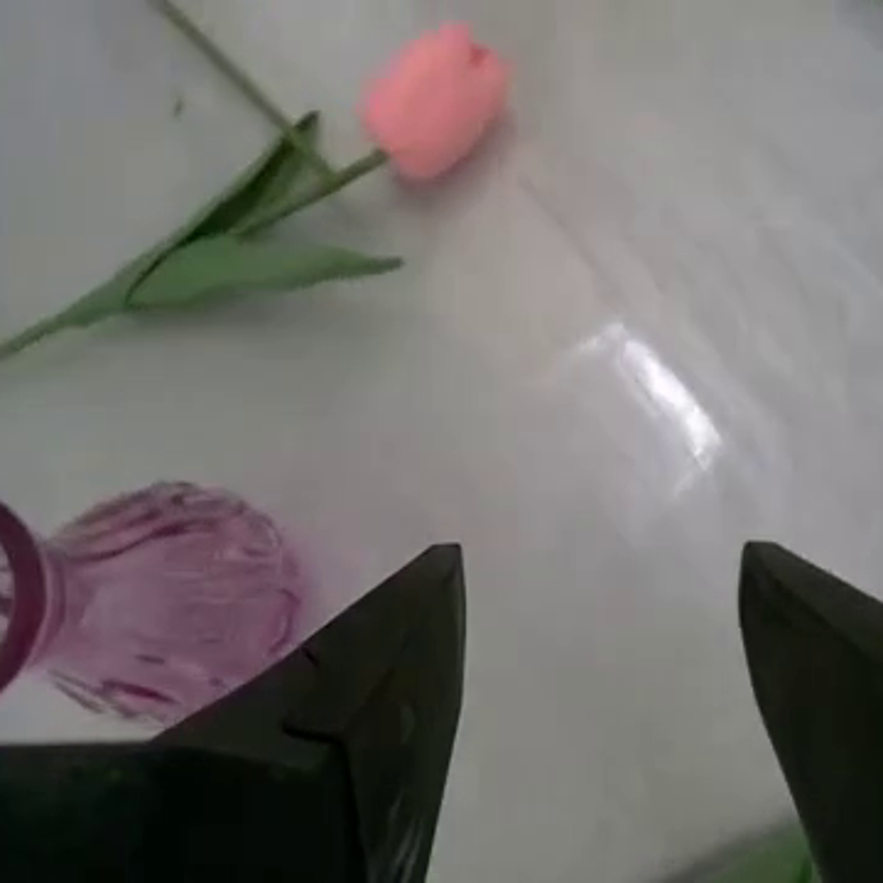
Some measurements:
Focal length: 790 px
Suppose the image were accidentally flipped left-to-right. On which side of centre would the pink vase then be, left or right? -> right
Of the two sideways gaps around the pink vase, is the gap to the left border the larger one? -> no
